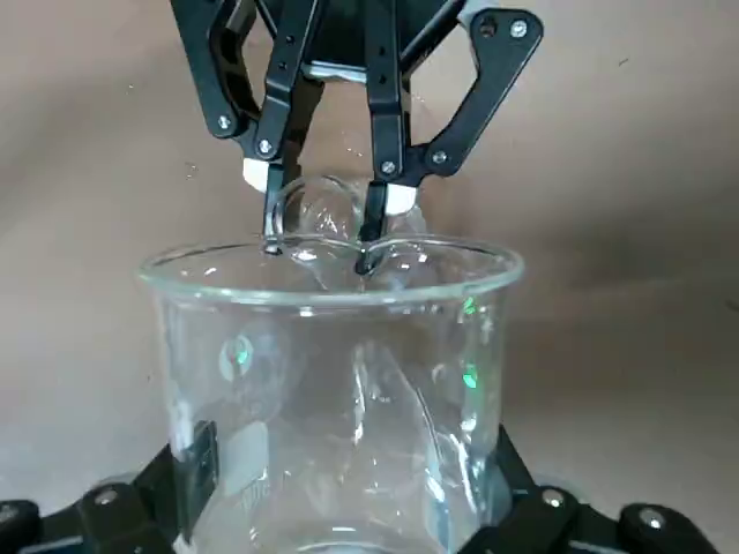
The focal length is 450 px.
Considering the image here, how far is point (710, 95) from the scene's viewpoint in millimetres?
338

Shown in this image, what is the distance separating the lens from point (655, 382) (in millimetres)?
335

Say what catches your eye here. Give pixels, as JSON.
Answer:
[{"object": "beaker", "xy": [335, 369]}]

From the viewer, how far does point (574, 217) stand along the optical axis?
34.2 cm

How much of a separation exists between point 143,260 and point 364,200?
0.251 m

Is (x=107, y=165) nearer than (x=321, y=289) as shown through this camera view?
No

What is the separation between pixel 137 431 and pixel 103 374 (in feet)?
0.177

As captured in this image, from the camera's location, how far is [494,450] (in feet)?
0.391

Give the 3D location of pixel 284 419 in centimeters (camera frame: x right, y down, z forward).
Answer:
(-4.0, 6.2, 20.4)

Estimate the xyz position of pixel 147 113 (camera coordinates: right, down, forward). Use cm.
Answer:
(-18.4, -13.9, 36.5)

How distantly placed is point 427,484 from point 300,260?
122mm

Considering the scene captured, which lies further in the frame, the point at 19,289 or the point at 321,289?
the point at 19,289

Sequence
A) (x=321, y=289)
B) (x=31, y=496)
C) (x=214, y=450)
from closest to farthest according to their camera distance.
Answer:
(x=214, y=450), (x=321, y=289), (x=31, y=496)

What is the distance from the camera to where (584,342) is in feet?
1.113

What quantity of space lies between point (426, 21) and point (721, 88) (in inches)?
12.46

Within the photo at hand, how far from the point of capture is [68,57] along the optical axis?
1.214 feet

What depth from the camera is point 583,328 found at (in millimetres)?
339

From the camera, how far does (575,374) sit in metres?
0.339
